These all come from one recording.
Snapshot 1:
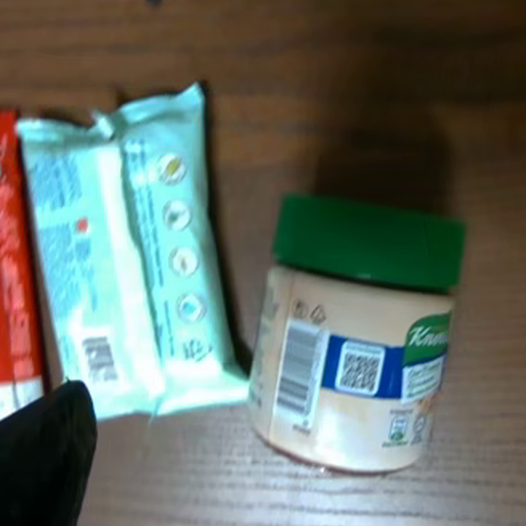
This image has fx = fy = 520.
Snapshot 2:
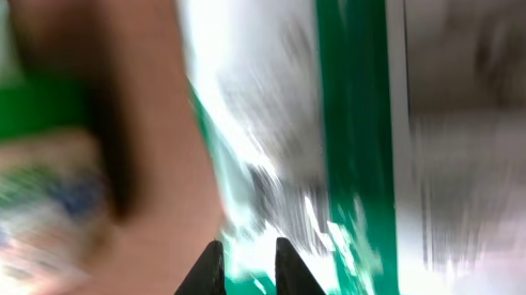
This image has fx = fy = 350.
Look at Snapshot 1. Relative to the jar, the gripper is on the left.
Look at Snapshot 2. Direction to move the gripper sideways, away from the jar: right.
